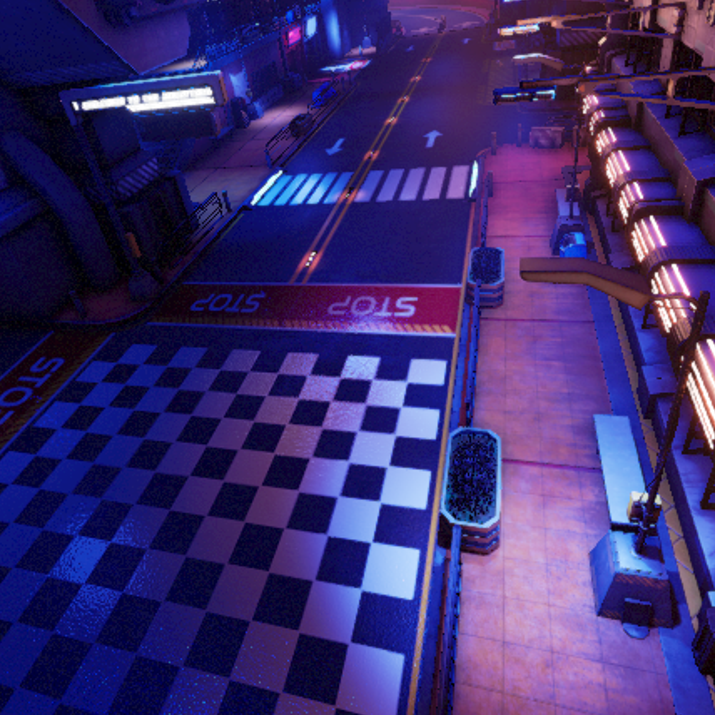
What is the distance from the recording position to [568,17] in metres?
9.76

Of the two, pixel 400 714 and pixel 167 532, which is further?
pixel 167 532

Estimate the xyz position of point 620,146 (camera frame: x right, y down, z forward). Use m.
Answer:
(5.89, -4.81, 11.85)

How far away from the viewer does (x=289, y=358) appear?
1560cm

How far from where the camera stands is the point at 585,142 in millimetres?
24525

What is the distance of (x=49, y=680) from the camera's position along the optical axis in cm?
966

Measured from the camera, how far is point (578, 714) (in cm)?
836

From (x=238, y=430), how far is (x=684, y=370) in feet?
32.9

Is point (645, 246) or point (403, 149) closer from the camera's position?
point (645, 246)

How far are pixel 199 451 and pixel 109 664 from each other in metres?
4.63

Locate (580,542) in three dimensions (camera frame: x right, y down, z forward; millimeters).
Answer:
(3943, 3201, 10238)

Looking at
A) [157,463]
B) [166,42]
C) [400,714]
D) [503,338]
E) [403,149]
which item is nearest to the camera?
[400,714]

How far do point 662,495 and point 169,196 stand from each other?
19.4m

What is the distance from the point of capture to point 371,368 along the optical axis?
14.8m

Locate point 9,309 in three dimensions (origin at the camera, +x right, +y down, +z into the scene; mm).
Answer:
(-12810, -1820, 18883)

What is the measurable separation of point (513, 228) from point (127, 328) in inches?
559

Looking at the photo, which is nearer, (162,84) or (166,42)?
(162,84)

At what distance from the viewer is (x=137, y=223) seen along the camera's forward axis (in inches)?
756

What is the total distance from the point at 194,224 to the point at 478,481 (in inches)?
697

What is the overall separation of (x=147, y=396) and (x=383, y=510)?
7.69m

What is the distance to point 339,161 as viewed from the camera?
2825 cm

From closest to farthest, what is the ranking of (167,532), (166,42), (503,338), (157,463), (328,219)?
(167,532) → (157,463) → (503,338) → (166,42) → (328,219)

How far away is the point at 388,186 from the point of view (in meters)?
24.6
